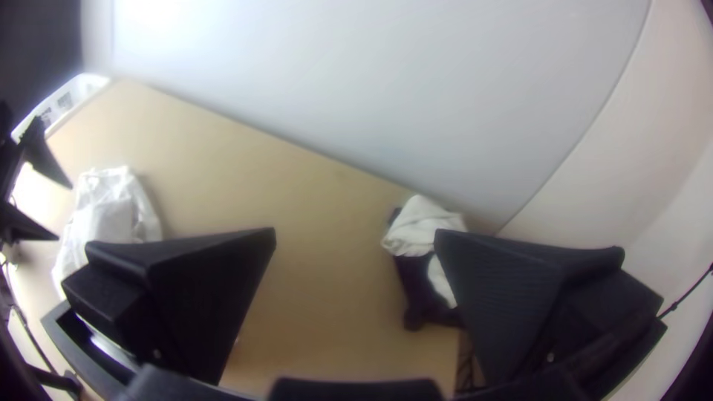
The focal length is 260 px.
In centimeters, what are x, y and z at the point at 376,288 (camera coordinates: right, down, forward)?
(3.5, 21.2, 42.2)

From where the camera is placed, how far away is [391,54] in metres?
0.544

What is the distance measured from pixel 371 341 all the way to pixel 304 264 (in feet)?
0.576

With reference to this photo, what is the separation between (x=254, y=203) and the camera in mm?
468

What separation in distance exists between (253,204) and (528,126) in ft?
2.292

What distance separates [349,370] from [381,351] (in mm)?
64

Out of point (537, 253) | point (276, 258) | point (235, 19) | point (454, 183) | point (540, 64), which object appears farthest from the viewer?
point (454, 183)

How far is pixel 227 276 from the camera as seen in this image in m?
0.067

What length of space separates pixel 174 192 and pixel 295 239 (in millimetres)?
267

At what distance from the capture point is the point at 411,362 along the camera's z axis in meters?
0.329

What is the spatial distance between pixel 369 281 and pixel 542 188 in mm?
652

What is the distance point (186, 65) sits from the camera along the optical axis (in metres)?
0.651

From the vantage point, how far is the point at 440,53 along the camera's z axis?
1.700 feet

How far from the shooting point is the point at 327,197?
542 millimetres

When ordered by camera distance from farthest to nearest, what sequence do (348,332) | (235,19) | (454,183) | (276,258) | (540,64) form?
(454,183), (235,19), (540,64), (276,258), (348,332)

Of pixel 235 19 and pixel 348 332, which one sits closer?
pixel 348 332

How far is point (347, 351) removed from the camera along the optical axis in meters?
0.324

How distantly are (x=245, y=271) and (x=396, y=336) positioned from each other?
391 mm

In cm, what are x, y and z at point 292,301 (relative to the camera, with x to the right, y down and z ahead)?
(-10.2, 21.0, 35.9)

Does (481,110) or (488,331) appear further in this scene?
(481,110)

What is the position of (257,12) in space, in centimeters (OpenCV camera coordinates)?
(-25.6, -40.3, 52.7)

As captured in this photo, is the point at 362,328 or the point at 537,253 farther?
the point at 362,328

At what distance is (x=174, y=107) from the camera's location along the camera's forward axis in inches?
22.78
